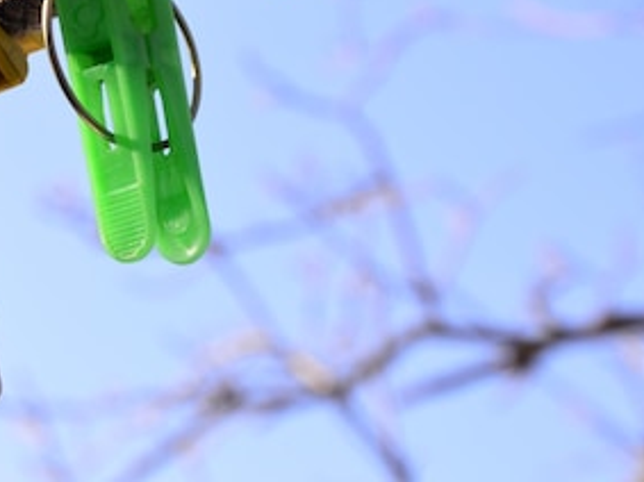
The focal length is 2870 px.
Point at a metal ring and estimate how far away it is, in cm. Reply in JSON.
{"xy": [64, 78], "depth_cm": 46.0}
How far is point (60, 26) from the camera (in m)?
0.472
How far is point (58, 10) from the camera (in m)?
0.470
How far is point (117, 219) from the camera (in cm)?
46.4
